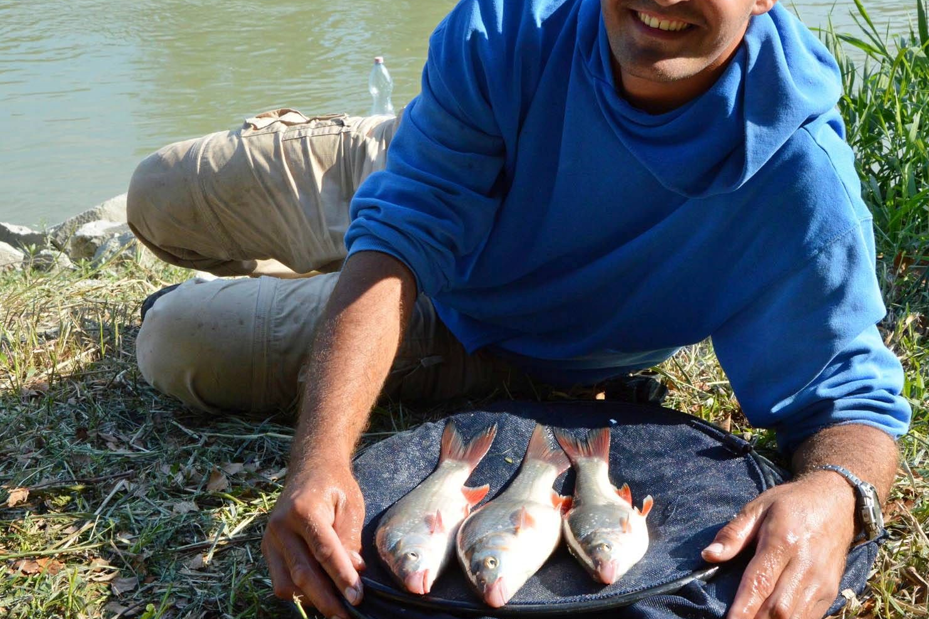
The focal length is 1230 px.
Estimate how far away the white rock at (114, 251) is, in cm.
524.2
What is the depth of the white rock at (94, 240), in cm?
562.1
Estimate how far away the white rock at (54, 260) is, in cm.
539.8
